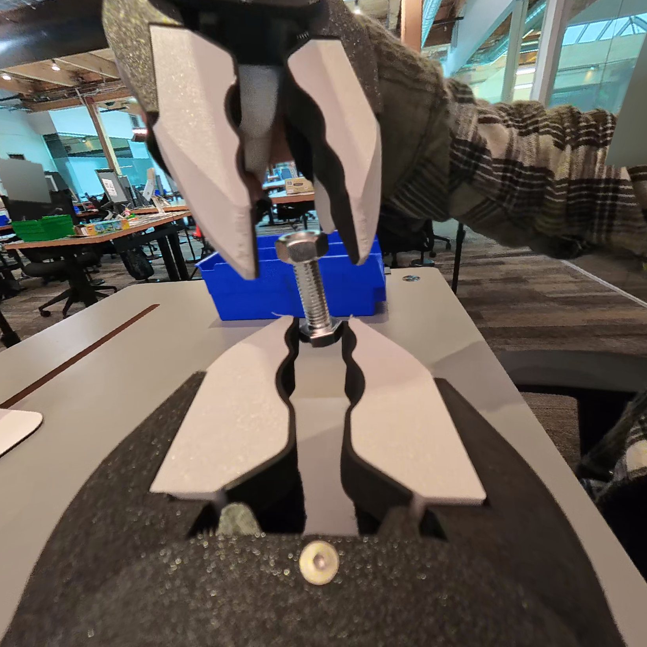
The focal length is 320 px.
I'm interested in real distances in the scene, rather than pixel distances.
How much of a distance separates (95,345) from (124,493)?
1.843ft

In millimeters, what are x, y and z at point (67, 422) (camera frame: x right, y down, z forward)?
(-280, 109, 339)

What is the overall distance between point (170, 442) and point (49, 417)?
40.0 cm

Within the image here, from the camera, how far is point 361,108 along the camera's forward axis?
126 millimetres

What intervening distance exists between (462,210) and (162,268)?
177.49 inches

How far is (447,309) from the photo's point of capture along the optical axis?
506 mm

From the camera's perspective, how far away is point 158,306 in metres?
0.657

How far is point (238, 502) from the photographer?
0.062 metres

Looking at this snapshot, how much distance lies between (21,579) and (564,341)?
2.166m

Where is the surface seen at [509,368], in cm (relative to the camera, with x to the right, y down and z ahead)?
(25.2, 6.2, 42.7)

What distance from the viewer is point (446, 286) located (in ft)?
1.981

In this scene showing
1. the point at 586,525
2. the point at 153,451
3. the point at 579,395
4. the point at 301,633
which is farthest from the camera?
the point at 579,395

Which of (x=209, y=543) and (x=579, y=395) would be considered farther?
(x=579, y=395)

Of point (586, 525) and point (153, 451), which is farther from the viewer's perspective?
point (586, 525)

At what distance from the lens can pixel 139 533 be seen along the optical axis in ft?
0.176

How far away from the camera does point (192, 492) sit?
6.0 cm

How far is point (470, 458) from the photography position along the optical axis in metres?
0.069

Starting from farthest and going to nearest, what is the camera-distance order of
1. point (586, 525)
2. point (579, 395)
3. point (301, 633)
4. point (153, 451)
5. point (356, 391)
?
point (579, 395)
point (586, 525)
point (356, 391)
point (153, 451)
point (301, 633)

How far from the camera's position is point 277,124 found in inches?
6.59

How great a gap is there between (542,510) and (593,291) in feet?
9.646

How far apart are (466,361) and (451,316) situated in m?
0.126

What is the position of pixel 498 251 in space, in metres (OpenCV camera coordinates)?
(1.855, -0.754, 3.419)
